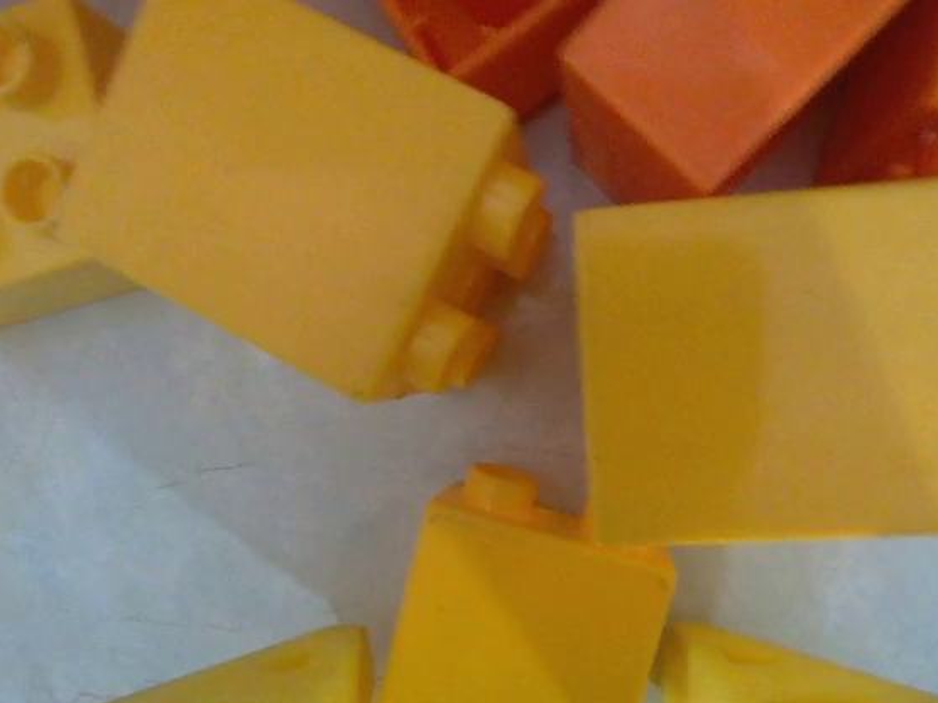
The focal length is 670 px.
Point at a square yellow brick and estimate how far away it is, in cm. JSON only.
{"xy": [529, 632], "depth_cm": 7.7}
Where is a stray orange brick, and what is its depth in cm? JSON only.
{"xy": [683, 88], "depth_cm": 5.9}
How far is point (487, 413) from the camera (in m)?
0.095
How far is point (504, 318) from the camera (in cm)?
9.4
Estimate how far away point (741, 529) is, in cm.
6.1
